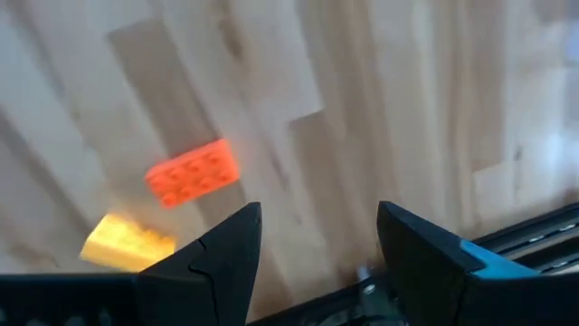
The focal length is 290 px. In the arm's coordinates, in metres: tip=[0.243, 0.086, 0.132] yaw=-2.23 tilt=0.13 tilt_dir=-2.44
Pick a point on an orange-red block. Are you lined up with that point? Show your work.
Orange-red block: pixel (193, 174)
Spot straight below the gripper: (286, 120)
Gap right in the image ≈ -0.074 m
Gap up in the image ≈ -0.033 m
Image right, in the arm's axes = (cos(yaw), sin(yaw)) = (cos(-2.23), sin(-2.23)) = (-0.612, -0.790)
Image up, in the arm's axes = (-sin(yaw), cos(yaw)) = (0.790, -0.612)
Move = gap right * image right + gap up * image up = -0.074 * (-0.612, -0.790) + (-0.033) * (0.790, -0.612) = (0.019, 0.079) m
New position = tip + move = (0.243, 0.086) + (0.019, 0.079) = (0.262, 0.165) m
Distance to move = sqrt(0.019^2 + 0.079^2) = 0.081 m
Lined up (within 0.02 m)? 0.081 >= 0.02, so no
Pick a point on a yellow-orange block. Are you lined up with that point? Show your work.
Yellow-orange block: pixel (128, 244)
Spot straight below the gripper: (286, 120)
Gap right in the image ≈ -0.134 m
Gap up in the image ≈ -0.094 m
Image right, in the arm's axes = (cos(yaw), sin(yaw)) = (cos(-2.23), sin(-2.23)) = (-0.612, -0.790)
Image up, in the arm's axes = (-sin(yaw), cos(yaw)) = (0.790, -0.612)
Move = gap right * image right + gap up * image up = -0.134 * (-0.612, -0.790) + (-0.094) * (0.790, -0.612) = (0.008, 0.163) m
New position = tip + move = (0.243, 0.086) + (0.008, 0.163) = (0.251, 0.249) m
Distance to move = sqrt(0.008^2 + 0.163^2) = 0.163 m
Lined up (within 0.02 m)? 0.163 >= 0.02, so no
